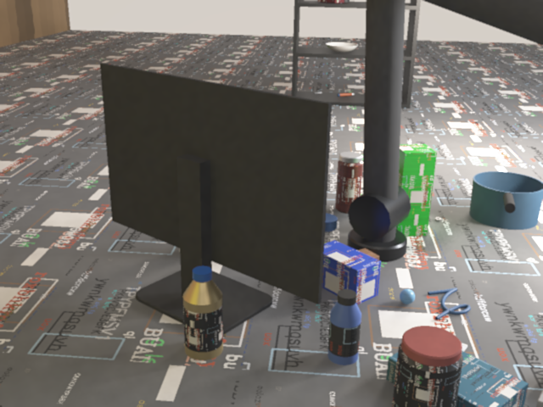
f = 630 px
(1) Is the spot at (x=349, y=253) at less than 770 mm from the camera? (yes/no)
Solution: No
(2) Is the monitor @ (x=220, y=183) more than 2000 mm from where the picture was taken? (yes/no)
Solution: No
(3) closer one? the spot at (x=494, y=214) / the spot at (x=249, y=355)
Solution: The spot at (x=249, y=355)
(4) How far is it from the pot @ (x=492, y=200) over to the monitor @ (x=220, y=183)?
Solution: About 769 mm
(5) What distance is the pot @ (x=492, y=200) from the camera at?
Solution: About 1510 mm
